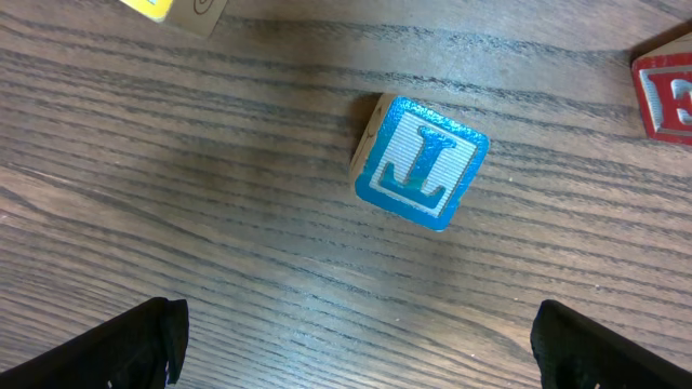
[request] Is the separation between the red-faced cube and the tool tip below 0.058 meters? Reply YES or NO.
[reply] NO
